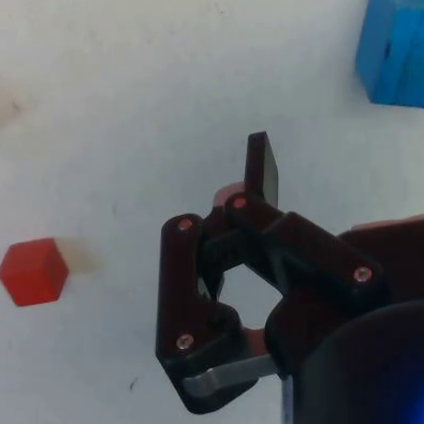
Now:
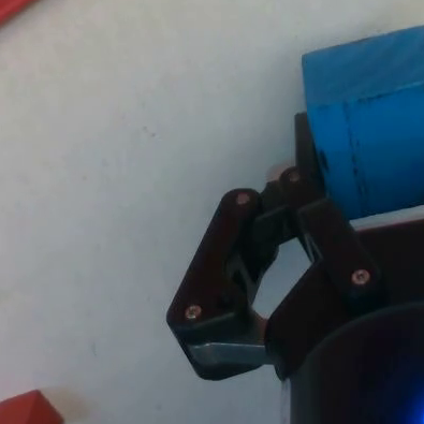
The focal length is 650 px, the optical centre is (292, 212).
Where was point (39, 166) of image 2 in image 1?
[109, 22]
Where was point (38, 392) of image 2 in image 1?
[52, 241]
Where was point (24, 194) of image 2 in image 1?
[88, 46]
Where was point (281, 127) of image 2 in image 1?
[338, 28]
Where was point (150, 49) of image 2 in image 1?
out of view
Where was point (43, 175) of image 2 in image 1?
[111, 31]
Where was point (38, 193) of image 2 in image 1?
[102, 48]
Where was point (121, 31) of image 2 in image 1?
out of view
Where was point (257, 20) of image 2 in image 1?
out of view
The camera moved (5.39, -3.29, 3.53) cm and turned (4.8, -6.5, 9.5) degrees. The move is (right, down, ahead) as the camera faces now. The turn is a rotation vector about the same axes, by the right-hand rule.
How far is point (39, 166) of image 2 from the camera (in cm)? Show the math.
In image 1: (109, 22)
Lens distortion: small
With the camera's turn undone = (109, 22) rotated by (-4.8, 6.5, -9.5) degrees = (166, 109)
Parallax in x = 166 − 39 = 127 px
Pixels from centre = 166 − 292 = -126 px
Depth = (focal length × move right − pixels from centre × move ahead) / parallax = (650 × 5.39 − (-126) × 3.53) / 127 = (3503.5 − (-444.78)) / 127 = 3948.28 / 127 = 31.1 cm
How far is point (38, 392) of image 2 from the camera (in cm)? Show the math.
In image 1: (52, 241)
Lens distortion: small
With the camera's turn undone = (52, 241) rotated by (-4.8, 6.5, -9.5) degrees = (143, 326)
Parallax in x = 143 − 38 = 105 px
Pixels from centre = 143 − 292 = -149 px
Depth = (focal length × move right − pixels from centre × move ahead) / parallax = (650 × 5.39 − (-149) × 3.53) / 105 = (3503.5 − (-525.97)) / 105 = 4029.47 / 105 = 38.4 cm
